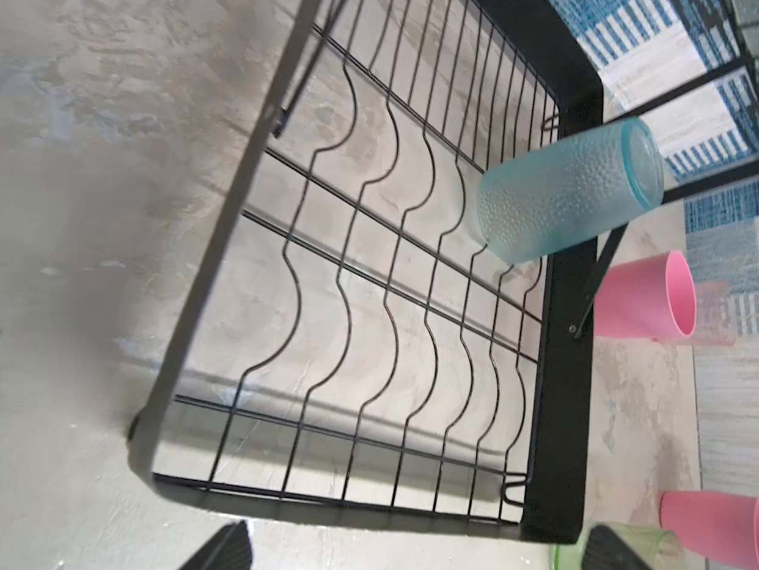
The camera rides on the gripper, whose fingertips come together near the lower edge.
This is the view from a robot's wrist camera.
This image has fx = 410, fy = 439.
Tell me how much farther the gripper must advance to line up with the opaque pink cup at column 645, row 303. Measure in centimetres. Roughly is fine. 29
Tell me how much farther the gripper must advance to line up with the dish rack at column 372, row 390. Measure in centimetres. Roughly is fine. 16
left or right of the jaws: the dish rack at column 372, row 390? left
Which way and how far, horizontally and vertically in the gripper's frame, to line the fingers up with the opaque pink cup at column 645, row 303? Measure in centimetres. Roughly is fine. 22 right, 8 down
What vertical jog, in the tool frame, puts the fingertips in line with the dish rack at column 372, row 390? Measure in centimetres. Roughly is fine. 8 down
